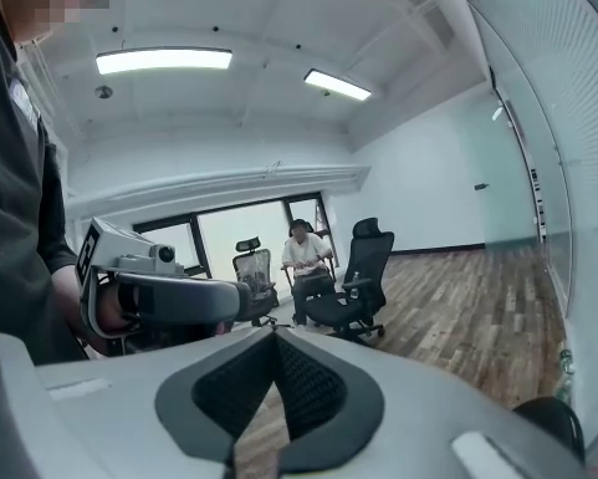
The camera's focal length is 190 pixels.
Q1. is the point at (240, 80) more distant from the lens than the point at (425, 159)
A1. No.

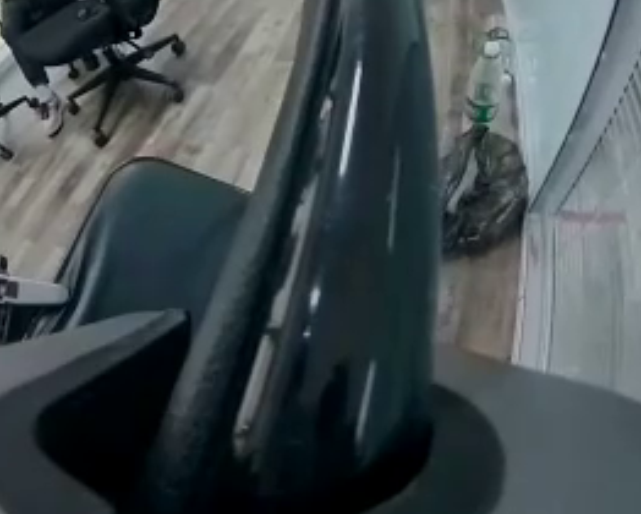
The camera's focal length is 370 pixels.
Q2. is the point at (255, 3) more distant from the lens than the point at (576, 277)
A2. Yes.

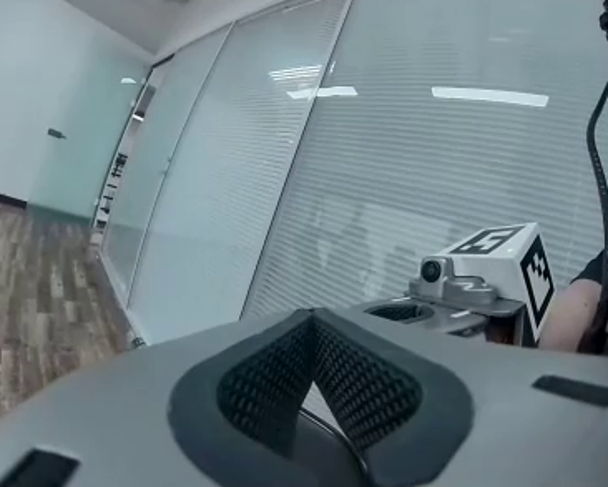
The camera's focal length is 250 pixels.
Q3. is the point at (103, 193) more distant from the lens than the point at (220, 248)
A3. Yes.

